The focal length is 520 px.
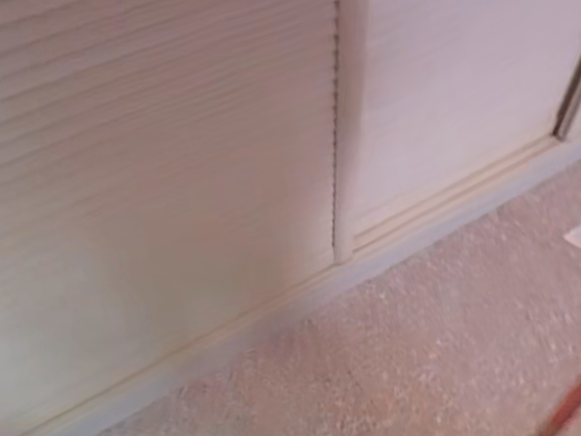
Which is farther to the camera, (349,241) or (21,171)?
(349,241)

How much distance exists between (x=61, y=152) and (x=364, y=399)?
0.751 meters

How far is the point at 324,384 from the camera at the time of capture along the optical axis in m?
1.066

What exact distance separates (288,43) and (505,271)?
835mm

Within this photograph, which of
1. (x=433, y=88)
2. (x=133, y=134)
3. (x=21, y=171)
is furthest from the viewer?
(x=433, y=88)

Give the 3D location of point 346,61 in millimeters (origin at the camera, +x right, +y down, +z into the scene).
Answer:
(86, -244, 823)

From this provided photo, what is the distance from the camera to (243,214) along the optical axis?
0.948m

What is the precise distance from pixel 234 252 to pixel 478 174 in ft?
2.265

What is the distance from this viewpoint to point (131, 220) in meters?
0.802

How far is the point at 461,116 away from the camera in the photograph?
1219 millimetres

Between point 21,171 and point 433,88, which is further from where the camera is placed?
point 433,88

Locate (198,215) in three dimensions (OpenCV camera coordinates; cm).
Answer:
(-16.1, -0.4, 89.9)

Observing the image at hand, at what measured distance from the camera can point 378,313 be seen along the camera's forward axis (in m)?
1.181

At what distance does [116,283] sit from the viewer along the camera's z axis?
2.804 feet

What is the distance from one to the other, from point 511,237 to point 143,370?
952 millimetres

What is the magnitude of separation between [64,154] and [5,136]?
67 millimetres

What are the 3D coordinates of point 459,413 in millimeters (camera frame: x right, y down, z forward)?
(332, 385, 1001)

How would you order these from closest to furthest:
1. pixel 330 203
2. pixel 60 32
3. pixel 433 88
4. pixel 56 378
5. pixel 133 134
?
pixel 60 32 < pixel 133 134 < pixel 56 378 < pixel 330 203 < pixel 433 88

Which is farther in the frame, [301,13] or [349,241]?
[349,241]

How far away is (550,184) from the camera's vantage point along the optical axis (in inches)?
56.62

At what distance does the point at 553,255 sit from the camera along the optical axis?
4.175 feet

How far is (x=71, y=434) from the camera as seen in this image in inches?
37.81

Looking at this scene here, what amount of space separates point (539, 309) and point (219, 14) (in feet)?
3.174
